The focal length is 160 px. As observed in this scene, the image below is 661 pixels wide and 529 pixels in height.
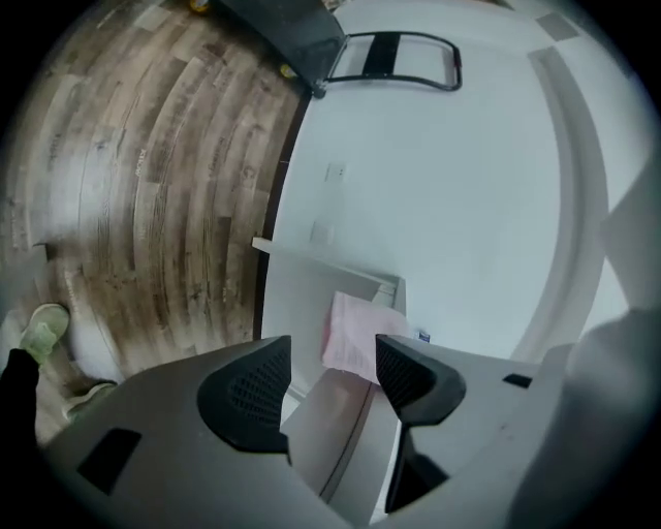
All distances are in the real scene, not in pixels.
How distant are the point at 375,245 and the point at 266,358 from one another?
1.807 ft

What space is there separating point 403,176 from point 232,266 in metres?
0.85

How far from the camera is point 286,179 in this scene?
2.361 ft

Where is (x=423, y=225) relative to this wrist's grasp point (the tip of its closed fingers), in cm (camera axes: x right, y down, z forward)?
(30.9, -18.3, 37.9)

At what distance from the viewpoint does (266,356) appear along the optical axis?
0.07 metres

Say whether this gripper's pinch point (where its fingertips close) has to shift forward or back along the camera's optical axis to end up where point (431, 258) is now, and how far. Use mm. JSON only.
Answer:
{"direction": "forward", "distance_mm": 379}

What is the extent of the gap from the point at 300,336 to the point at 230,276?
476 mm

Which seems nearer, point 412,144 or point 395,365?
point 395,365

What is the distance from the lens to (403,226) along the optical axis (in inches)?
20.45

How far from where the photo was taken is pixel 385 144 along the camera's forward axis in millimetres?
506

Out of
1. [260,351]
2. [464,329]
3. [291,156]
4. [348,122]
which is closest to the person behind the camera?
[260,351]

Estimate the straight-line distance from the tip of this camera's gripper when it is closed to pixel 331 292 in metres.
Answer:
0.57

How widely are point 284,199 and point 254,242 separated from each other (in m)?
0.27

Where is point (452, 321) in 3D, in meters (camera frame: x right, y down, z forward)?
(0.441, 0.218, 0.469)

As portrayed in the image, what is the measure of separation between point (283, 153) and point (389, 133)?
0.55m

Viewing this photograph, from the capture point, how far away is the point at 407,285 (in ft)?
1.74

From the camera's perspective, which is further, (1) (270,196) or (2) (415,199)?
(1) (270,196)

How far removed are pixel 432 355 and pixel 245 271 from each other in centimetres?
88.4

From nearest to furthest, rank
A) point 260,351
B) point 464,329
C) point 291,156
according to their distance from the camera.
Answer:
1. point 260,351
2. point 464,329
3. point 291,156

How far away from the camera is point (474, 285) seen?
0.43m

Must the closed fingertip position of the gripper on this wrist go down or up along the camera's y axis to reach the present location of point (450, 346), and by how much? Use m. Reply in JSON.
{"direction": "down", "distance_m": 0.271}

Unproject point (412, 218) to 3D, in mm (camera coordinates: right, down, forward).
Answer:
(281, -157, 503)

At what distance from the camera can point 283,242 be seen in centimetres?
75.6

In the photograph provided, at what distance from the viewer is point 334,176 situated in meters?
0.61

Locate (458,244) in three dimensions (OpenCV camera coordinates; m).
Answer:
(0.427, -0.063, 0.446)

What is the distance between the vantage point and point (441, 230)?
1.528ft

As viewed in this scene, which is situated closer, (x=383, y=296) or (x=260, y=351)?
(x=260, y=351)
